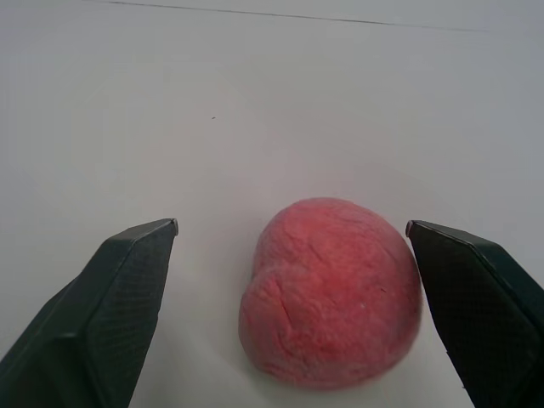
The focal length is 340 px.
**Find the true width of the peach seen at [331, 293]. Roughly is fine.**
It's about 4 cm across.

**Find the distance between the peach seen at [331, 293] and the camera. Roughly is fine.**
That's 8 cm.

